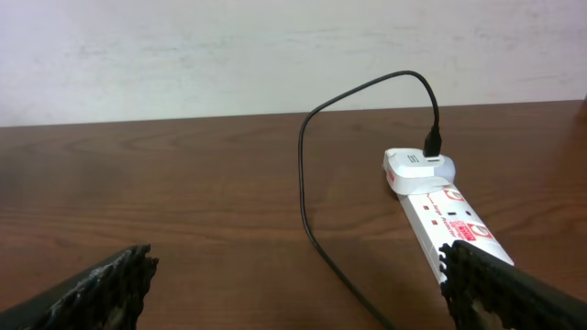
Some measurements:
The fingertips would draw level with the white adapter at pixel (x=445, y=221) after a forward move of 17.7 cm.
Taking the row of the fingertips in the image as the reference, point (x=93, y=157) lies above it.
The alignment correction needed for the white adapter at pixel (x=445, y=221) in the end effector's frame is 15.5 cm right and 10.6 cm down.
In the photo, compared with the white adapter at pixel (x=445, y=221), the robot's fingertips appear lower.
